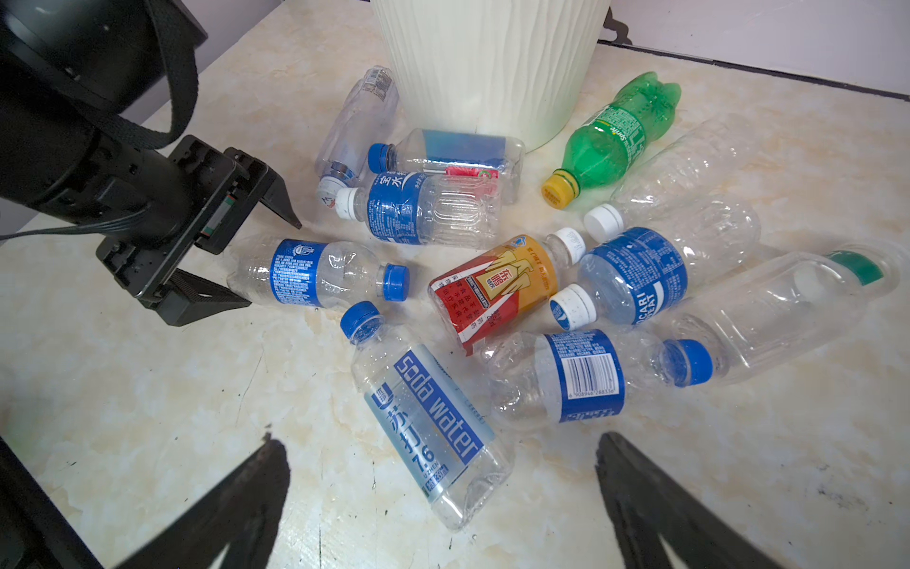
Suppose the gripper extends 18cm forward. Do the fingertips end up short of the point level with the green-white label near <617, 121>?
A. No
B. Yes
B
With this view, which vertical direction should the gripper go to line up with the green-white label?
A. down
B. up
B
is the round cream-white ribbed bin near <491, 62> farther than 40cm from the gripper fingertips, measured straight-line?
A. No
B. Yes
A
